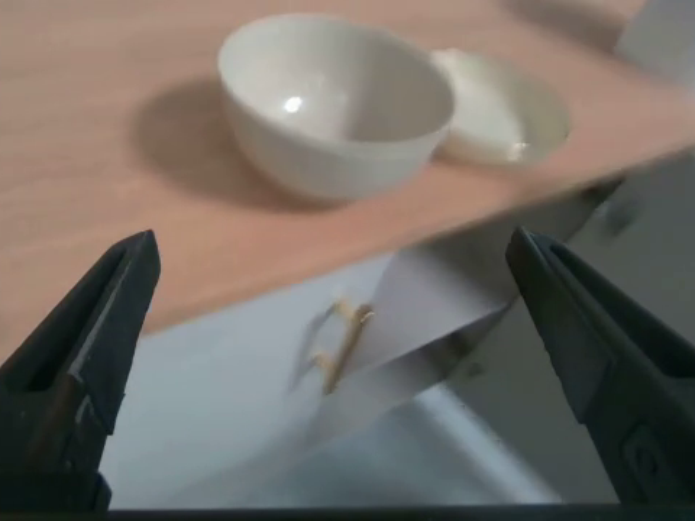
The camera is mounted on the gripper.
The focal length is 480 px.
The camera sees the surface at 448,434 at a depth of 112.1 centimeters.
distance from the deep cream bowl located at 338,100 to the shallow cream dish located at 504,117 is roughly 17.2 centimeters
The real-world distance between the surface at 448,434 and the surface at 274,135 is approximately 101.4 centimeters.
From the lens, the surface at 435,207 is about 33.1 centimeters away.
